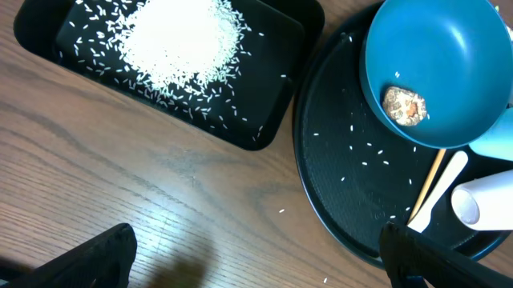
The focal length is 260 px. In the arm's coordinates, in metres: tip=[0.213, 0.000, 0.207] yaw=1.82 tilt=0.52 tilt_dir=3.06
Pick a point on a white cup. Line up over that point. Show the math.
White cup: at (482, 197)
Going straight down, the gripper lands at: (224, 177)
Gap right in the picture ≈ 0.304 m
Gap up in the picture ≈ -0.022 m
Picture right, in the arm's axes = (cos(yaw), sin(yaw)) = (cos(1.82), sin(1.82)) = (-0.247, 0.969)
Picture up, in the arm's axes = (-sin(yaw), cos(yaw)) = (-0.969, -0.247)
Move = gap right × picture right + gap up × picture up = 0.304 × (-0.247, 0.969) + (-0.022) × (-0.969, -0.247) = (-0.054, 0.300) m
New position = tip + move = (0.213, 0.000) + (-0.054, 0.300) = (0.159, 0.300) m
Length of the move = √((-0.054)² + 0.300²) = 0.305 m
Already lined up (within 0.02 m)? 0.305 ≥ 0.02, so no
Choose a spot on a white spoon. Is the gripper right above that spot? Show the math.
White spoon: at (419, 223)
Going straight down, the gripper lands at: (224, 177)
Gap right in the picture ≈ 0.256 m
Gap up in the picture ≈ -0.062 m
Picture right, in the arm's axes = (cos(yaw), sin(yaw)) = (cos(1.82), sin(1.82)) = (-0.247, 0.969)
Picture up, in the arm's axes = (-sin(yaw), cos(yaw)) = (-0.969, -0.247)
Move = gap right × picture right + gap up × picture up = 0.256 × (-0.247, 0.969) + (-0.062) × (-0.969, -0.247) = (-0.003, 0.263) m
New position = tip + move = (0.213, 0.000) + (-0.003, 0.263) = (0.210, 0.263) m
Length of the move = √((-0.003)² + 0.263²) = 0.263 m
Lined up (within 0.02 m)? 0.263 ≥ 0.02, so no
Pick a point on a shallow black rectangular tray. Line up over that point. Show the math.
Shallow black rectangular tray: at (264, 90)
Going straight down, the gripper lands at: (224, 177)
Gap right in the picture ≈ 0.047 m
Gap up in the picture ≈ 0.106 m
Picture right, in the arm's axes = (cos(yaw), sin(yaw)) = (cos(1.82), sin(1.82)) = (-0.247, 0.969)
Picture up, in the arm's axes = (-sin(yaw), cos(yaw)) = (-0.969, -0.247)
Move = gap right × picture right + gap up × picture up = 0.047 × (-0.247, 0.969) + 0.106 × (-0.969, -0.247) = (-0.114, 0.019) m
New position = tip + move = (0.213, 0.000) + (-0.114, 0.019) = (0.099, 0.019) m
Length of the move = √((-0.114)² + 0.019²) = 0.116 m
Already lined up (within 0.02 m)? 0.116 ≥ 0.02, so no
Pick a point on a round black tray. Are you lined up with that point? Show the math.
Round black tray: at (361, 194)
Going straight down, the gripper lands at: (224, 177)
Gap right in the picture ≈ 0.174 m
Gap up in the picture ≈ -0.023 m
Picture right, in the arm's axes = (cos(yaw), sin(yaw)) = (cos(1.82), sin(1.82)) = (-0.247, 0.969)
Picture up, in the arm's axes = (-sin(yaw), cos(yaw)) = (-0.969, -0.247)
Move = gap right × picture right + gap up × picture up = 0.174 × (-0.247, 0.969) + (-0.023) × (-0.969, -0.247) = (-0.021, 0.174) m
New position = tip + move = (0.213, 0.000) + (-0.021, 0.174) = (0.192, 0.174) m
Length of the move = √((-0.021)² + 0.174²) = 0.175 m
Lined up (within 0.02 m)? 0.175 ≥ 0.02, so no
